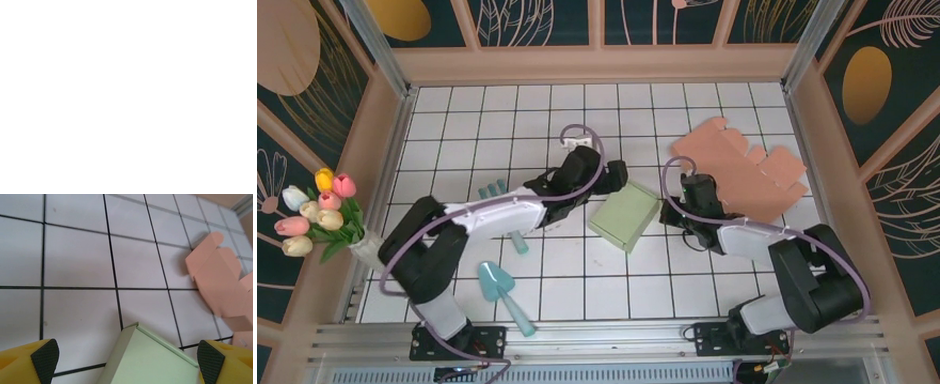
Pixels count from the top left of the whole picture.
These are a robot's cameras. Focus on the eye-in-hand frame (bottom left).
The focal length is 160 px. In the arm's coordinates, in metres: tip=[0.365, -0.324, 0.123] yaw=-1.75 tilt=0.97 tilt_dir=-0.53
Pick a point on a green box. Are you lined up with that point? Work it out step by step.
Green box: pixel (152, 360)
Where the gripper would land if lowered straight down: (84, 353)
Error right in the picture: about 0.069 m
Error up in the picture: about -0.008 m
Picture right, in the arm's axes = (cos(yaw), sin(yaw)) = (cos(-1.75), sin(-1.75)) = (-0.178, -0.984)
Picture up, in the arm's axes = (-sin(yaw), cos(yaw)) = (0.984, -0.178)
Move = error right * picture right + error up * picture up = 0.069 * (-0.178, -0.984) + (-0.008) * (0.984, -0.178) = (-0.020, -0.066) m
New position = tip + move = (0.365, -0.324) + (-0.020, -0.066) = (0.345, -0.390) m
Length of the move = sqrt((-0.020)^2 + (-0.066)^2) = 0.069 m
Lined up (within 0.02 m)? 0.069 >= 0.02, so no
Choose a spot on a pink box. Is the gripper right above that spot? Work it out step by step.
Pink box: pixel (221, 279)
Where the gripper would land if lowered straight down: (84, 353)
Error right in the picture: about 0.290 m
Error up in the picture: about 0.162 m
Picture right, in the arm's axes = (cos(yaw), sin(yaw)) = (cos(-1.75), sin(-1.75)) = (-0.178, -0.984)
Picture up, in the arm's axes = (-sin(yaw), cos(yaw)) = (0.984, -0.178)
Move = error right * picture right + error up * picture up = 0.290 * (-0.178, -0.984) + 0.162 * (0.984, -0.178) = (0.108, -0.314) m
New position = tip + move = (0.365, -0.324) + (0.108, -0.314) = (0.473, -0.638) m
Length of the move = sqrt(0.108^2 + (-0.314)^2) = 0.332 m
Lined up (within 0.02 m)? 0.332 >= 0.02, so no
